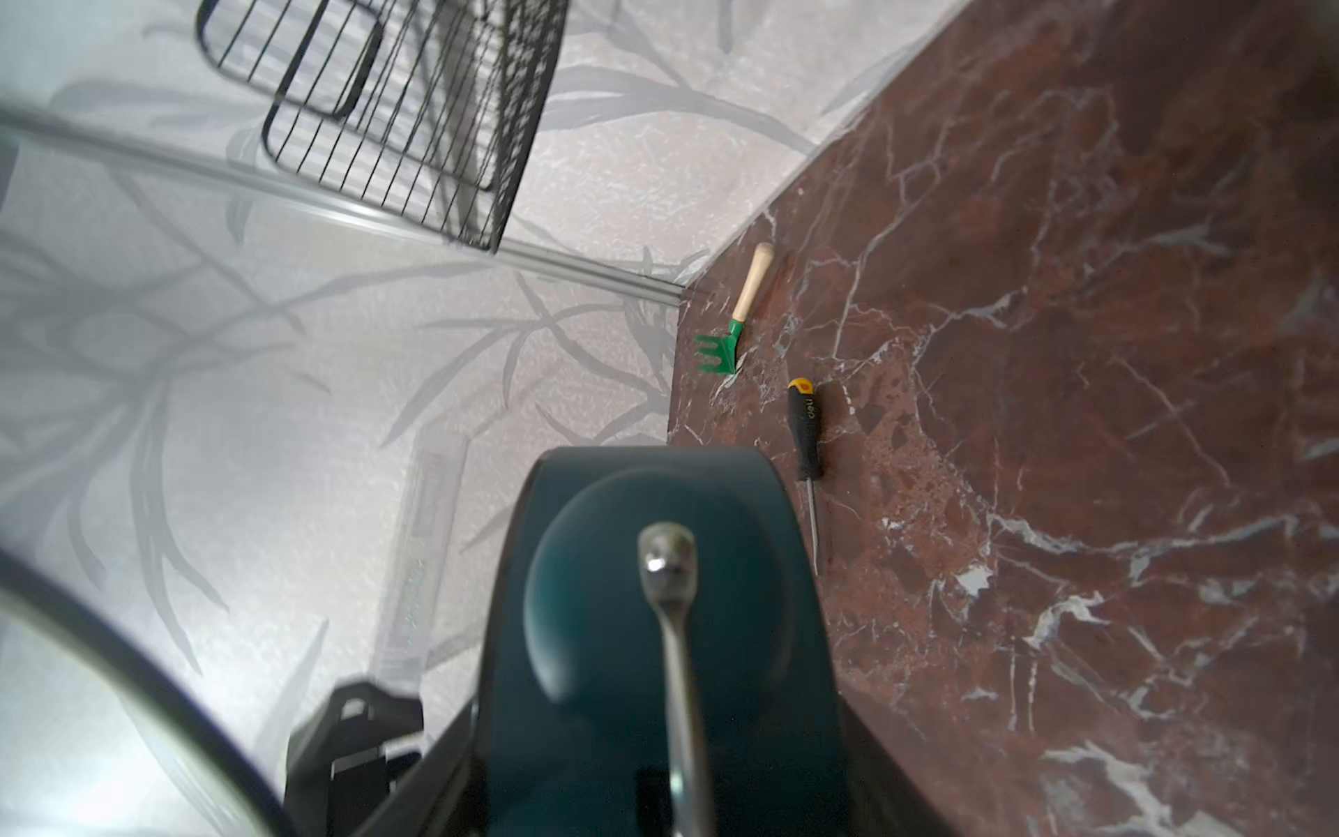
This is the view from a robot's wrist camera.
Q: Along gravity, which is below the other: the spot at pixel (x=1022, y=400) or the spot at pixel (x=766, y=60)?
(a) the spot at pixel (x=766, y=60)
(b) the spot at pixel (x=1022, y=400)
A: (b) the spot at pixel (x=1022, y=400)
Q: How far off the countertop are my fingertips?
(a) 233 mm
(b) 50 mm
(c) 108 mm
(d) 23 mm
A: (a) 233 mm
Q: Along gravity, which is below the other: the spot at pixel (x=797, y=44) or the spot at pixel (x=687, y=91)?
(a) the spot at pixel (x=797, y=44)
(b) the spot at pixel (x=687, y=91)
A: (a) the spot at pixel (x=797, y=44)
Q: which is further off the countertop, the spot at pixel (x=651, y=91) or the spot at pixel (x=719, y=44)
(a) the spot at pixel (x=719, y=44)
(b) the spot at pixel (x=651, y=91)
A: (b) the spot at pixel (x=651, y=91)
